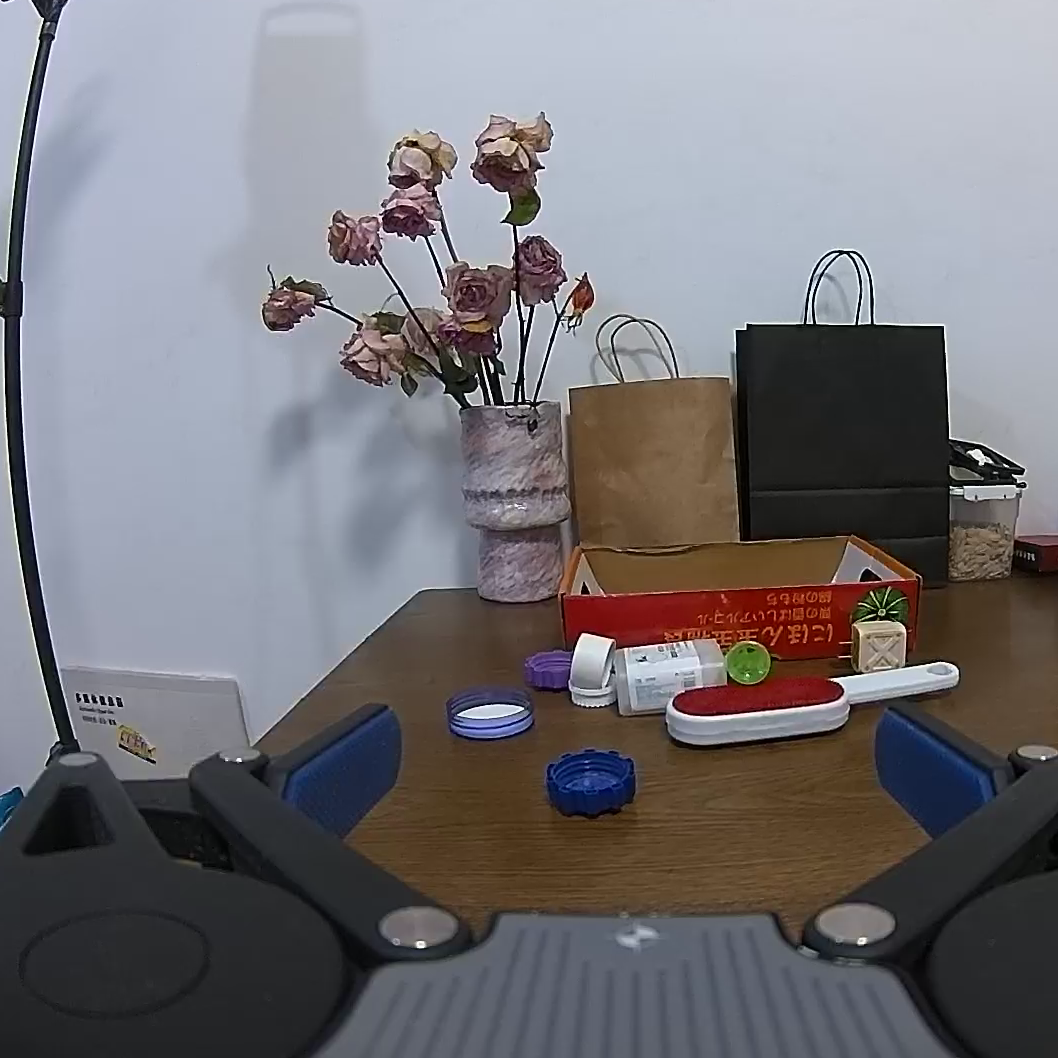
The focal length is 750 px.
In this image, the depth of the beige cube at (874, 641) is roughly 620 millimeters.
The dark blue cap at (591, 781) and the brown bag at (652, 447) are 562 millimeters apart.
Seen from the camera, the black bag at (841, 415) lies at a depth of 881 millimeters.
